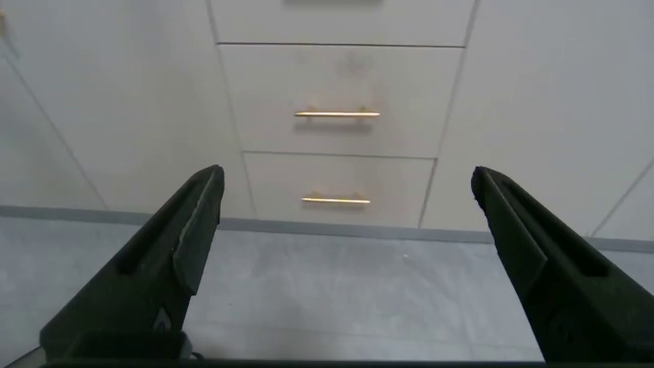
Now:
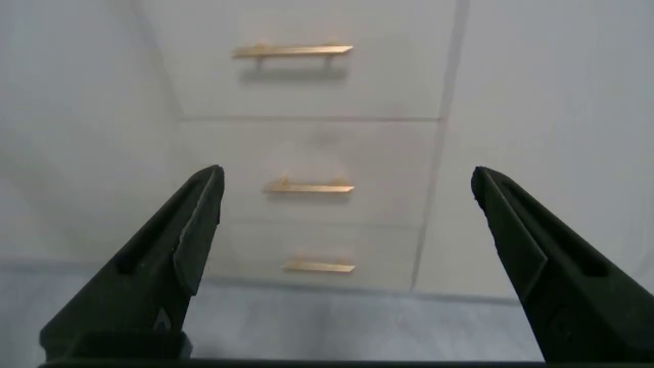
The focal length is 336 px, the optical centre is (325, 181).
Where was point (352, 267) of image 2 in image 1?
[366, 202]
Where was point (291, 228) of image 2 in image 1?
[314, 161]
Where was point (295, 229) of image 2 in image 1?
[317, 162]
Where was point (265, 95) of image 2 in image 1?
[308, 15]
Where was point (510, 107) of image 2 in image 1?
[528, 31]
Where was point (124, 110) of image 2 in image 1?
[166, 30]
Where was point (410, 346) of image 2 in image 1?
[418, 275]
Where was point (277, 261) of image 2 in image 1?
[294, 198]
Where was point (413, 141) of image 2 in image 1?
[439, 66]
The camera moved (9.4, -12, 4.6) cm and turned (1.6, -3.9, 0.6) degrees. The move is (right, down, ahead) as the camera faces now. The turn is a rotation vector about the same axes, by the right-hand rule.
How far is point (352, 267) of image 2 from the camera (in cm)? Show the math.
Match in image 1: (366, 202)
Lens distortion: small
Corrected for the turn = (366, 202) rotated by (-1.6, 3.9, -0.6) degrees = (390, 211)
Parallax in y = 211 - 267 = -56 px
Pixels from centre = 211 - 181 = 30 px
Depth = (focal length · move down - pixels from centre · move ahead) / parallax = (336 · (-12) - 30 · 4.6) / (-56) = (-4032 - 138) / (-56) = -4170 / (-56) = 74.5 cm
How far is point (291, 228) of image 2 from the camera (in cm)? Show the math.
Match in image 1: (314, 161)
Lens distortion: small
Corrected for the turn = (314, 161) rotated by (-1.6, 3.9, -0.6) degrees = (337, 170)
Parallax in y = 170 - 228 = -58 px
Pixels from centre = 170 - 181 = -11 px
Depth = (focal length · move down - pixels from centre · move ahead) / parallax = (336 · (-12) - (-11) · 4.6) / (-58) = (-4032 - (-50.6)) / (-58) = -3981.4 / (-58) = 68.6 cm
